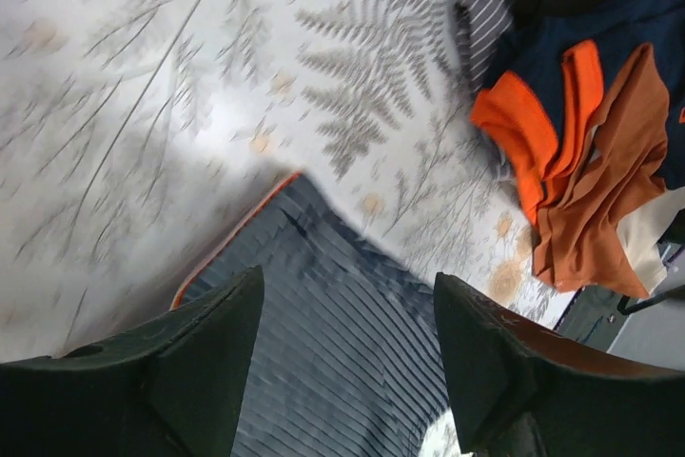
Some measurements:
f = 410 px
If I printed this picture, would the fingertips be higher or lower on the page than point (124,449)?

higher

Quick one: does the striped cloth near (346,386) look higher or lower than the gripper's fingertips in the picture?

lower

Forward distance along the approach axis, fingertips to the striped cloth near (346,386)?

0.7 inches

